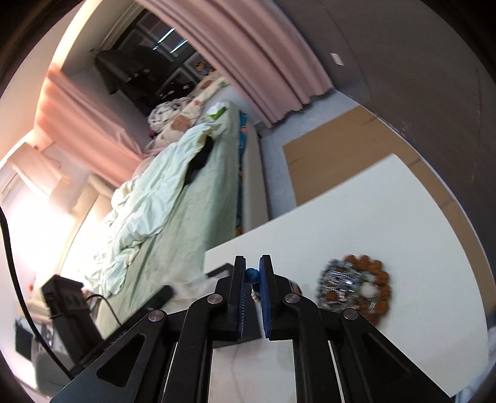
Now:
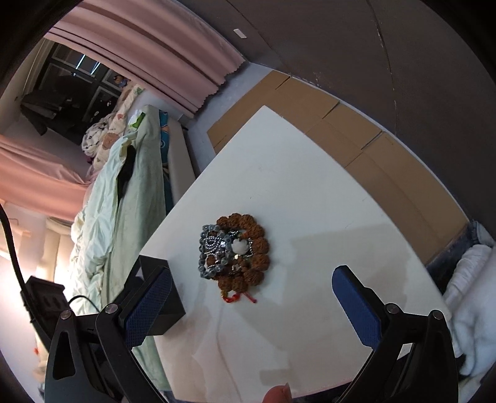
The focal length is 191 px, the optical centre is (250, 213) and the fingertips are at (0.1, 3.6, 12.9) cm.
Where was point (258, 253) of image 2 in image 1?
[383, 300]
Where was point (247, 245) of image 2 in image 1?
[374, 291]
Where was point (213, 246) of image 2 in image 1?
[338, 282]
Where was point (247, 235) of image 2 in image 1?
[377, 281]
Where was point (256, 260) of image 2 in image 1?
[380, 306]
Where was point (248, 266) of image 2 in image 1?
[367, 309]
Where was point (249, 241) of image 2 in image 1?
[379, 288]
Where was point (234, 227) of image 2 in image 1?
[363, 269]
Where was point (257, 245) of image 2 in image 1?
[384, 292]
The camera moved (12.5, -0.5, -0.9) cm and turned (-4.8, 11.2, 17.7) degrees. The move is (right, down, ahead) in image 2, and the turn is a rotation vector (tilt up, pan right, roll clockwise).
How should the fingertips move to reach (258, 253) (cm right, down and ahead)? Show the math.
Same point in image 1: (383, 300)
Lens distortion: too large to triangulate
Depth ~ 19.9 cm
Right of the camera = (x - centre x) * depth / focal length = (258 - 250) * 19.9 / 191 = 0.8 cm
Down from the camera = (y - centre y) * depth / focal length = (253 - 213) * 19.9 / 191 = 4.2 cm
Offset = (right, down, depth) - fingertips = (0.8, 4.2, 19.9) - (0.1, 3.6, 12.9) = (0.7, 0.6, 7.0) cm
Between the fingers? no
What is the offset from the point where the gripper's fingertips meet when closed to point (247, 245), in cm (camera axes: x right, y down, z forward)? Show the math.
Same point in image 1: (374, 291)
Lens distortion: too large to triangulate
Depth ~ 20.8 cm
Right of the camera = (x - centre x) * depth / focal length = (247 - 250) * 20.8 / 191 = -0.3 cm
Down from the camera = (y - centre y) * depth / focal length = (245 - 213) * 20.8 / 191 = 3.5 cm
Offset = (right, down, depth) - fingertips = (-0.3, 3.5, 20.8) - (0.1, 3.6, 12.9) = (-0.4, -0.1, 7.9) cm
Between the fingers? no
